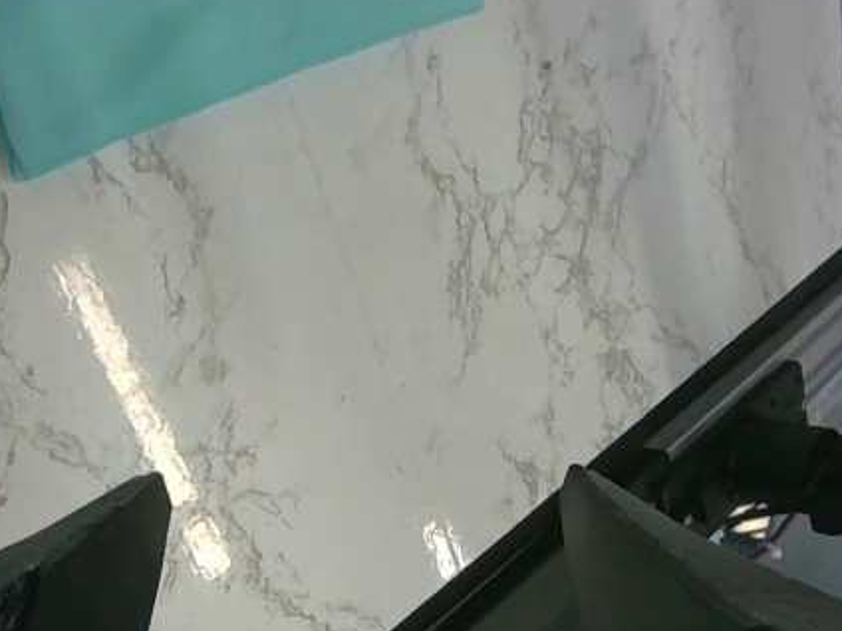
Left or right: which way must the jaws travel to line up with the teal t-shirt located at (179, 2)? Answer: left
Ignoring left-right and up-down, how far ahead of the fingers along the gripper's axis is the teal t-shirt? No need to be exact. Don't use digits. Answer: twenty centimetres
